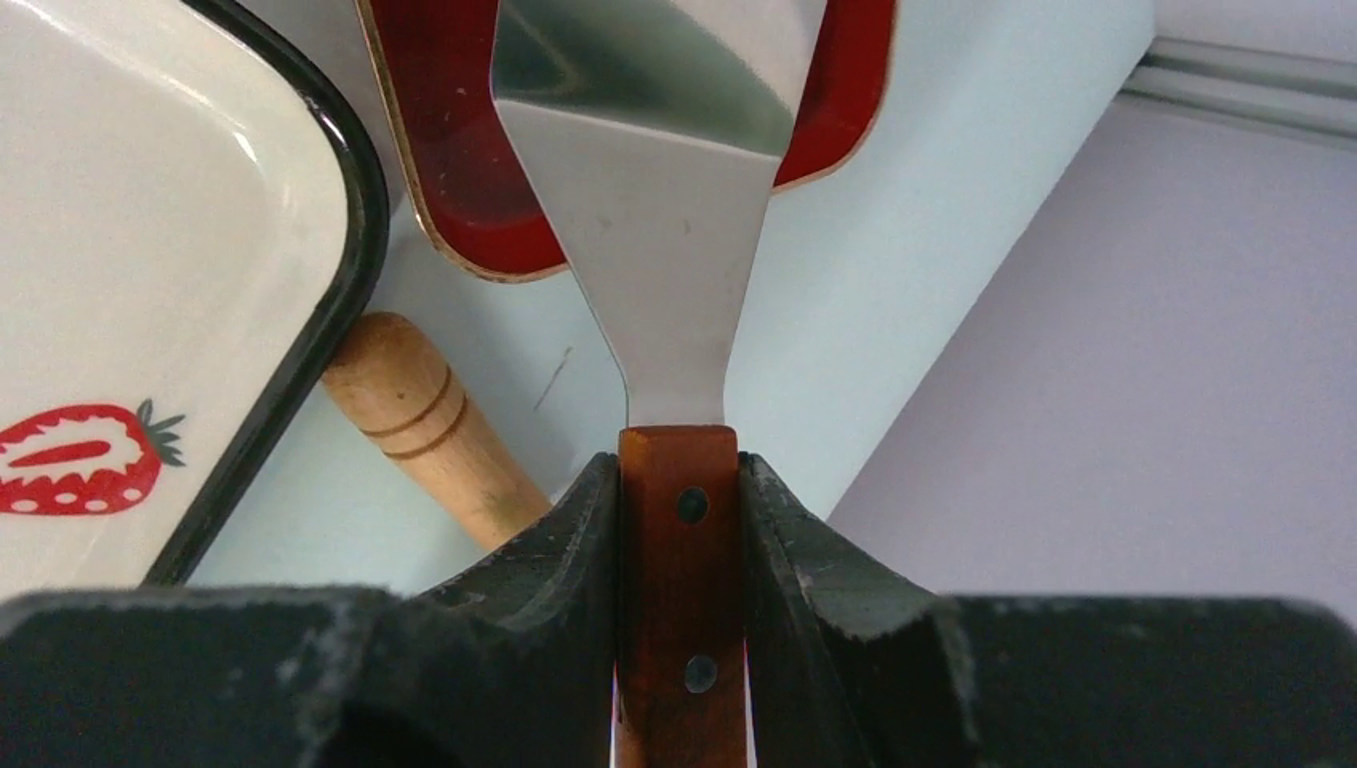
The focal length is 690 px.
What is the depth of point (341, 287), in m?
0.163
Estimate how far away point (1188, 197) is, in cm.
39.3
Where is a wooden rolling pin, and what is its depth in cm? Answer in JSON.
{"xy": [388, 380], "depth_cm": 17.2}
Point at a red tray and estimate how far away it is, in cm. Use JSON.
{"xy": [431, 36], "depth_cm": 15.8}
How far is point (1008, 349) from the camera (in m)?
0.430
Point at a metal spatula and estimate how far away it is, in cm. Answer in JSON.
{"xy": [647, 88], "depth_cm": 12.1}
